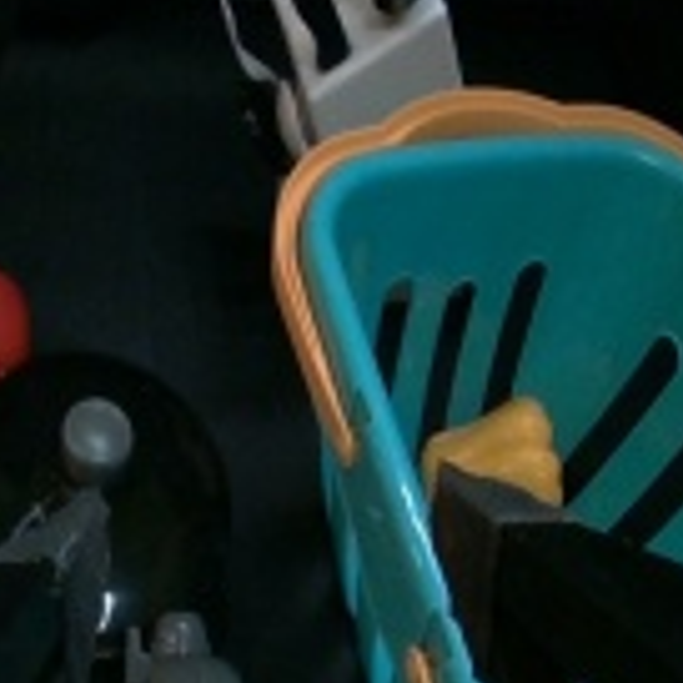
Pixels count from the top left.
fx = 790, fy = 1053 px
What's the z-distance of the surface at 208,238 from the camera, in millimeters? ~443 mm
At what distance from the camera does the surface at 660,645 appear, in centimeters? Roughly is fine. ~9 cm
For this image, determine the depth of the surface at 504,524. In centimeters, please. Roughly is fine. ~12 cm
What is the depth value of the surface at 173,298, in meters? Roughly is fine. ~0.41 m
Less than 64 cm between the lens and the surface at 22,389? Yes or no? yes
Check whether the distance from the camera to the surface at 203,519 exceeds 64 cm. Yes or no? no
